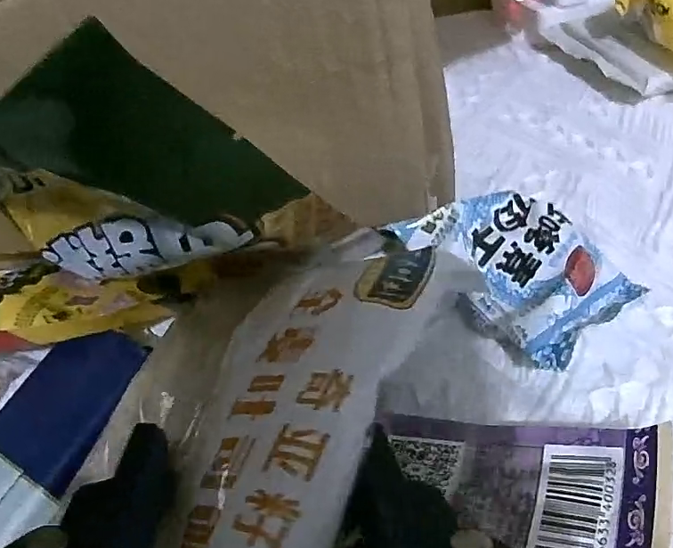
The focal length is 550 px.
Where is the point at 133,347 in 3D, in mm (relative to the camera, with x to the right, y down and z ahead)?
(-65, 24, 166)

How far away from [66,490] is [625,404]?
15.7 cm

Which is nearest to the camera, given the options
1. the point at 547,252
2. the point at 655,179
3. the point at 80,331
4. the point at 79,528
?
the point at 79,528

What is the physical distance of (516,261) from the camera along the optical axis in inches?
6.11

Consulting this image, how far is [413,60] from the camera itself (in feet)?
0.517

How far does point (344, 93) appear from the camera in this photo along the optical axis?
0.531 ft

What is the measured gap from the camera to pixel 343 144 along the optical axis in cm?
17.3

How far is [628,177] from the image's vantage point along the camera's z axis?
0.205 m

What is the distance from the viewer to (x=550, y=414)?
139mm

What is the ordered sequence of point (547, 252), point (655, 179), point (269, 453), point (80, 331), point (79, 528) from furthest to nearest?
point (655, 179) > point (80, 331) > point (547, 252) > point (269, 453) > point (79, 528)

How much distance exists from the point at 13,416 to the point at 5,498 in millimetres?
35

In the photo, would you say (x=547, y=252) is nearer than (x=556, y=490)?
No

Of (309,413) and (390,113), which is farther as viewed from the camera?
(390,113)

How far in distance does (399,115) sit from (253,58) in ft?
0.158

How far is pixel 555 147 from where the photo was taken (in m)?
0.231

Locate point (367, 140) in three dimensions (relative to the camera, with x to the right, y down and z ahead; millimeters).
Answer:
(10, -42, 172)

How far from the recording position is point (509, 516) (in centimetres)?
11.2

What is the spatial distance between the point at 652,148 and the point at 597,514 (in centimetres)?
17.8

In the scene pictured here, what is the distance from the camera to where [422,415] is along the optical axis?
0.488 ft

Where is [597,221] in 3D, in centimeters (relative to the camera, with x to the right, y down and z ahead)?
(10.0, -2.0, 19.1)

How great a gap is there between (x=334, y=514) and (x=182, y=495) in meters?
0.033

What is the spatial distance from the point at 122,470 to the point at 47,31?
0.144 meters

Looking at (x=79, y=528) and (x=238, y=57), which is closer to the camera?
(x=79, y=528)
